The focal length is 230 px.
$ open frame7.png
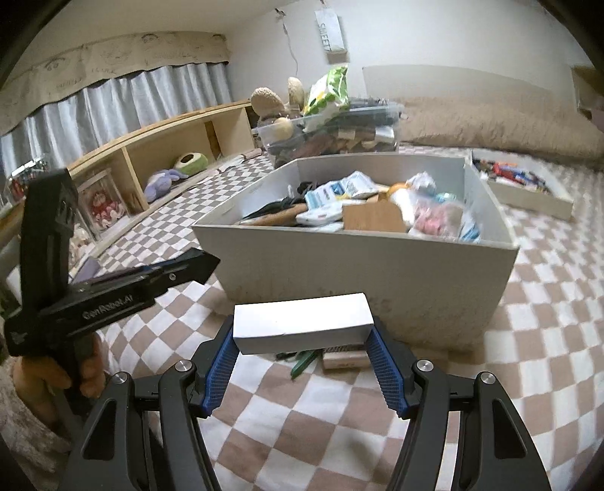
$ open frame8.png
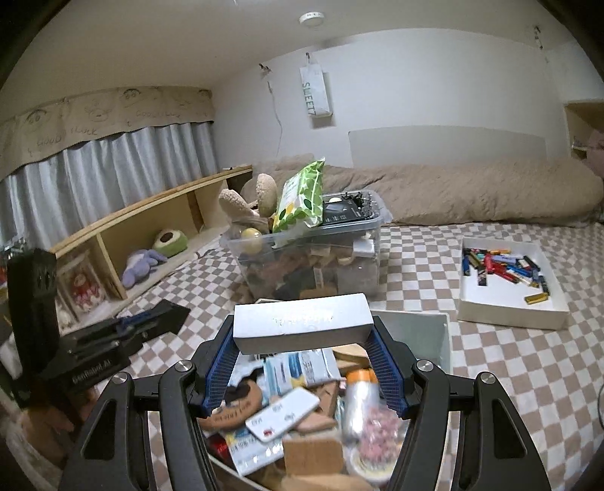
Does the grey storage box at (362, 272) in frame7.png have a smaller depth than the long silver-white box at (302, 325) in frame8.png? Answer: No
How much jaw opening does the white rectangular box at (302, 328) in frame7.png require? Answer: 2.4 cm
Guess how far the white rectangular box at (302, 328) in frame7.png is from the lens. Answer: 9.8 cm
